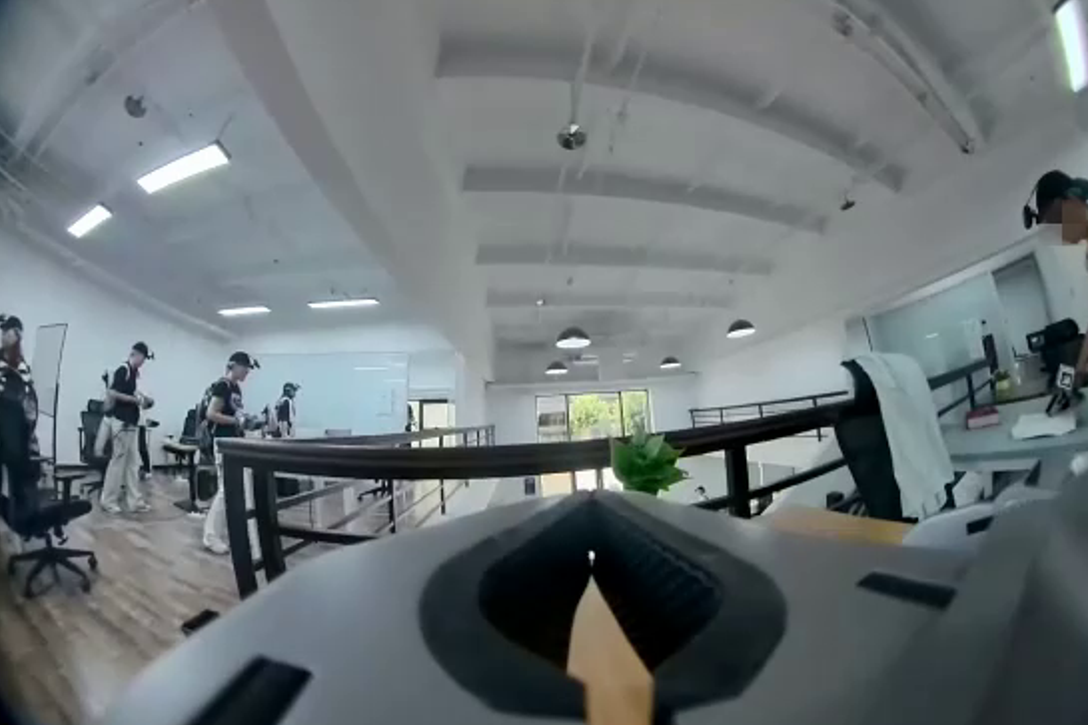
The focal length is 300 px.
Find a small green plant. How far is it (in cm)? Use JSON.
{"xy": [647, 464], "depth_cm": 47.4}
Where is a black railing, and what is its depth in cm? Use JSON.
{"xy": [344, 458], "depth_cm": 62.5}
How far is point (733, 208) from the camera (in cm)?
359.0
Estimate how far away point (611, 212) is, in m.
3.757
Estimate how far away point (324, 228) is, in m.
3.093
